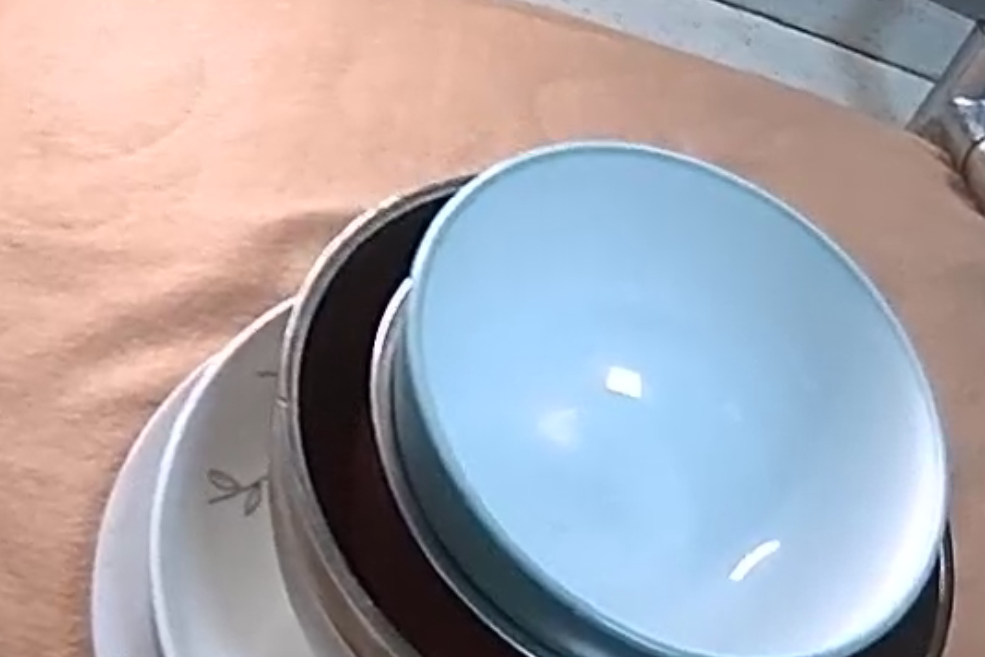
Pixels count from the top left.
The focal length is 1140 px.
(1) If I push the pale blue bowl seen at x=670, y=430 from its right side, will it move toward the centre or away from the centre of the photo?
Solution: toward the centre
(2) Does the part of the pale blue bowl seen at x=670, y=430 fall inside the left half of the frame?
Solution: no
